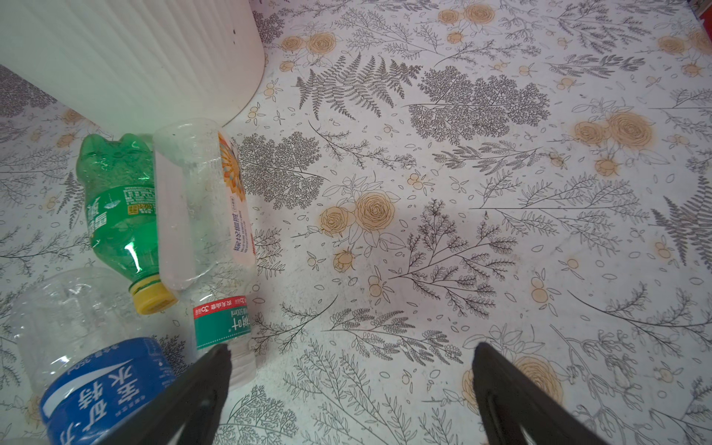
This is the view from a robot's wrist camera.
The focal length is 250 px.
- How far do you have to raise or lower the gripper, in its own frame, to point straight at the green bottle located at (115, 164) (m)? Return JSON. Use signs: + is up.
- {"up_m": 0.027}
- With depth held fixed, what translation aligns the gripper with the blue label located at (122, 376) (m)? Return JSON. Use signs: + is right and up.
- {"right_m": -0.149, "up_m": -0.073}
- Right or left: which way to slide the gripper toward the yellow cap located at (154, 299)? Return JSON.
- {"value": "left"}
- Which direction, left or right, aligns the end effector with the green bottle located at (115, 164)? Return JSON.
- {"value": "left"}
